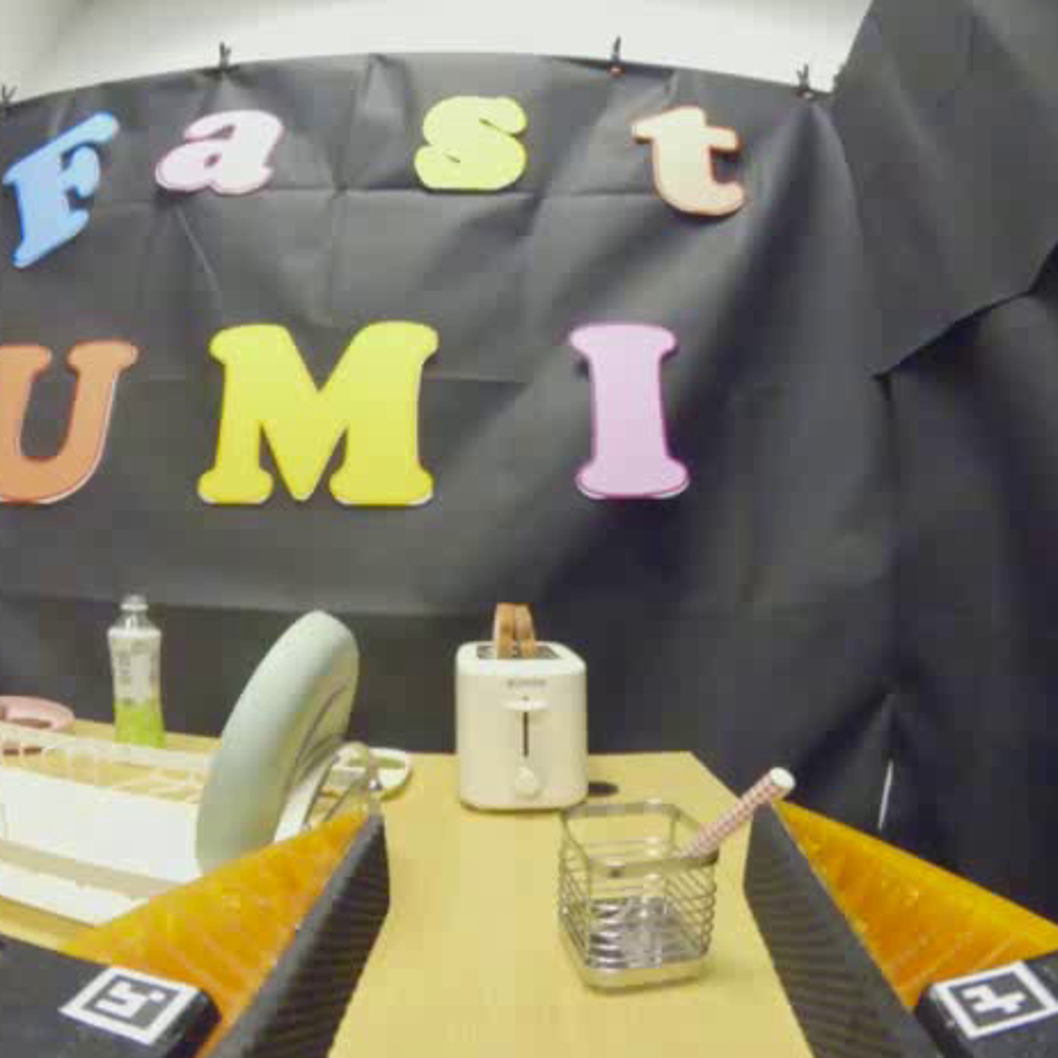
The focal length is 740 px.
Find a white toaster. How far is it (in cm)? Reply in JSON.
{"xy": [520, 722], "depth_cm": 64.2}
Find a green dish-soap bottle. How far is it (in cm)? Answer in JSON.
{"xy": [136, 672], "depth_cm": 69.1}
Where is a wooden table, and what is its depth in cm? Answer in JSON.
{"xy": [484, 1038], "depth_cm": 25.0}
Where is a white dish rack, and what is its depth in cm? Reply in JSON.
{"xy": [37, 814], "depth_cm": 43.2}
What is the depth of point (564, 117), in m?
1.13
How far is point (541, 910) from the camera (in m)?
0.41
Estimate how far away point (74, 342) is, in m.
0.96
